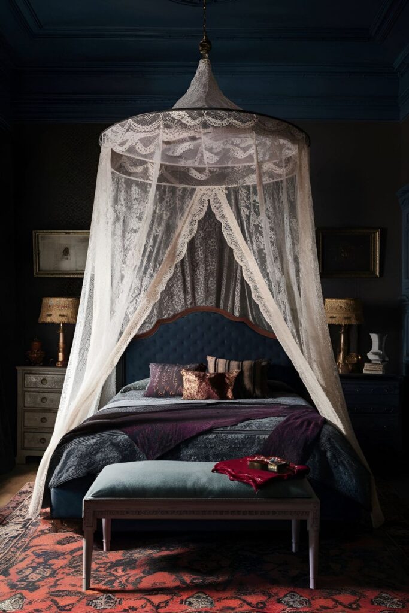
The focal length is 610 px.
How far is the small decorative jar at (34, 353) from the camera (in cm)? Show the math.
Edges: (35, 338), (35, 365)
True size: about 24.1 cm
Size in pixels = 365 - 338 = 27 px
Distance from the camera = focal length * true size / size in pixels = 610 * 24.1 / 27 = 544.5 cm
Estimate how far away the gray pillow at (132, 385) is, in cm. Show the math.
Edges: (119, 390), (147, 384)
True size: about 24.2 cm
Size in pixels = sqrt((147 - 119)^2 + (390 - 384)^2) = 29 px
Distance from the camera = focal length * true size / size in pixels = 610 * 24.2 / 29 = 509.0 cm
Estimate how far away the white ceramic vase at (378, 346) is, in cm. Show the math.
Edges: (377, 333), (377, 363)
True size: about 25.8 cm
Size in pixels = 363 - 333 = 30 px
Distance from the camera = focal length * true size / size in pixels = 610 * 25.8 / 30 = 524.6 cm
